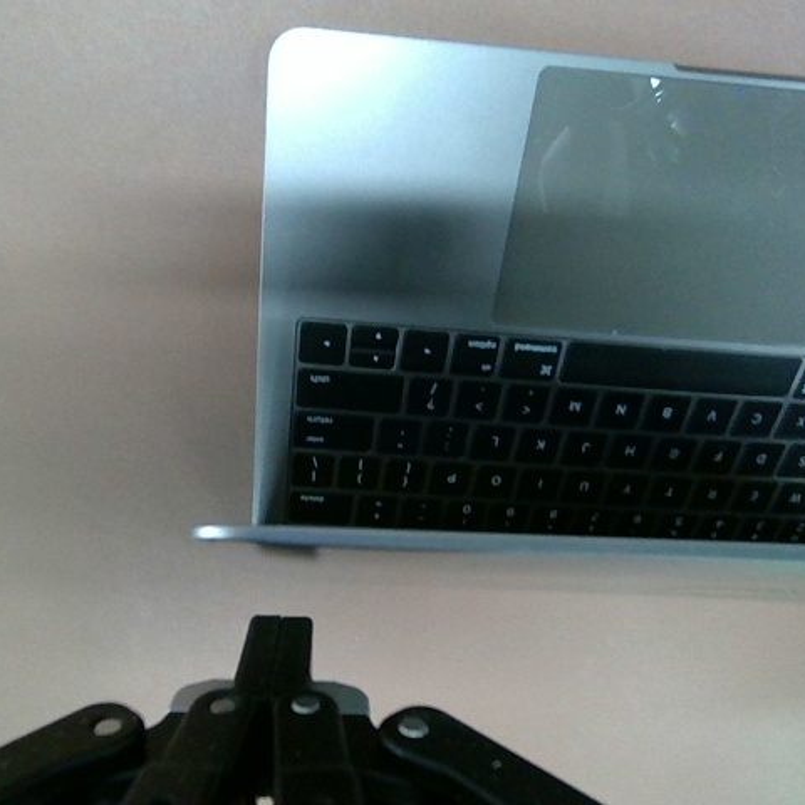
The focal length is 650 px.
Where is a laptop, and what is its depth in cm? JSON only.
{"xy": [555, 285], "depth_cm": 23.1}
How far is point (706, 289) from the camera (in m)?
0.232
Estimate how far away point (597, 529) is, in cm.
28.2
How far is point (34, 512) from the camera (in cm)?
27.9
